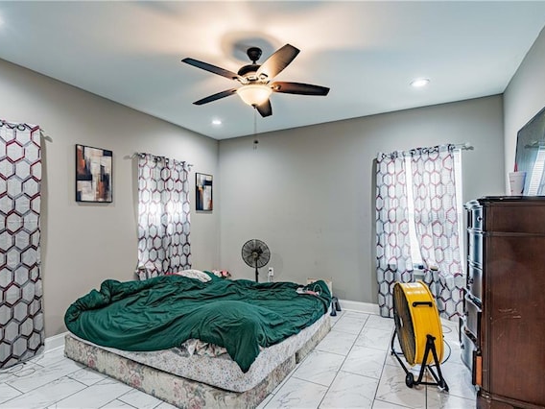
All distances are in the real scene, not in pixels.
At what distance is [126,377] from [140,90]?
270cm

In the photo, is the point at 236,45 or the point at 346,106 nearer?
the point at 236,45

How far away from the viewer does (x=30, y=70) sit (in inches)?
108

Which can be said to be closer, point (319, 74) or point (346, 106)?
point (319, 74)

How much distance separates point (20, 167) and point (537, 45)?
14.0ft

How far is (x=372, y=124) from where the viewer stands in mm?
4089

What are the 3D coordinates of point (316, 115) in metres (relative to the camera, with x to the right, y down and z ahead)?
(0.58, -1.18, 4.08)

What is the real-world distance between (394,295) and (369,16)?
2157 mm

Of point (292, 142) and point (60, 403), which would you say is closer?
point (60, 403)

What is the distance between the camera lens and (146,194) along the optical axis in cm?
382

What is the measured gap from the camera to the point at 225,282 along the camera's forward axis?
3.70m

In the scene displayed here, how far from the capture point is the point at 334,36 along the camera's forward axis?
2.29 m

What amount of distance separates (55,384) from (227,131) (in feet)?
12.0

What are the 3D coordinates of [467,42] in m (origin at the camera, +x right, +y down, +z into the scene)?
(1.51, -1.25, 2.38)

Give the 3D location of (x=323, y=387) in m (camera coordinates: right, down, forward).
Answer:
(0.38, 1.36, 2.28)

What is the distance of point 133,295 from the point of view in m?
3.05

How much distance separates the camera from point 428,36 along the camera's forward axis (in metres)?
2.31

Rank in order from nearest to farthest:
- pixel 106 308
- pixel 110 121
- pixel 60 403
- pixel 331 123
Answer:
pixel 60 403 → pixel 106 308 → pixel 110 121 → pixel 331 123

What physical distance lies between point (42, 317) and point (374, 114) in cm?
431

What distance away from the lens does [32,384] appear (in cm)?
230

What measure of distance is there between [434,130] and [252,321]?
10.5 ft

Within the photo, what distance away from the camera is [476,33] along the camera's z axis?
226 cm

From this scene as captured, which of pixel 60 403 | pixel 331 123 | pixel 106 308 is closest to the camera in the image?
pixel 60 403
